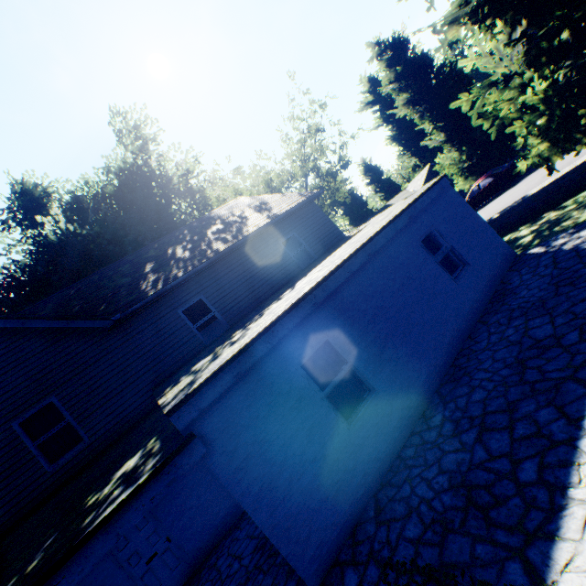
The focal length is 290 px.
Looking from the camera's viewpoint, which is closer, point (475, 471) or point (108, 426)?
point (475, 471)

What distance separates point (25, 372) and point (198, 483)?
18.9 ft

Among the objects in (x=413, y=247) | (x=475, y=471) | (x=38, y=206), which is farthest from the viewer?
(x=38, y=206)

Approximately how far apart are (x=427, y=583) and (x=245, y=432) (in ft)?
9.58

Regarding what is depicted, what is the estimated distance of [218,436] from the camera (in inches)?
184

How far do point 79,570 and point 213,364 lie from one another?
3.01 m

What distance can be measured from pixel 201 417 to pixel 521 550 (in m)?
4.18

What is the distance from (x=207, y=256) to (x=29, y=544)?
8.46 m

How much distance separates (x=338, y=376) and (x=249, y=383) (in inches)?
69.1

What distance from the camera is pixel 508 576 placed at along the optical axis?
2.83m

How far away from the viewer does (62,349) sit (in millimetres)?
8594

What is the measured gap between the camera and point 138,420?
8.56 metres

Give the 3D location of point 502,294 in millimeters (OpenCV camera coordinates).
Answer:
(5576, 37, 7809)

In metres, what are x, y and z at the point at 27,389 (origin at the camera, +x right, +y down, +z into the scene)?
(-7.25, 2.63, 7.99)

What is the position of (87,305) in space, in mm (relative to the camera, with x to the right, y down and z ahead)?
(-7613, 458, 10852)

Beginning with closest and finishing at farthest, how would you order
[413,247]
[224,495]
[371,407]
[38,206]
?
[371,407] → [413,247] → [224,495] → [38,206]

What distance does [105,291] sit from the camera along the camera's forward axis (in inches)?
454

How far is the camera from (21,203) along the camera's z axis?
2248 cm

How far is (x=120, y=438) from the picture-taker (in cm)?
809

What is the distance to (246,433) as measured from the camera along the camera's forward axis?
4828mm

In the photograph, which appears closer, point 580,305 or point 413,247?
point 580,305

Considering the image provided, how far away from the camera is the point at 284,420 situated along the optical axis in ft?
16.7

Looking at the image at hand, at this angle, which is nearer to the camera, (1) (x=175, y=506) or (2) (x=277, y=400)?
(2) (x=277, y=400)
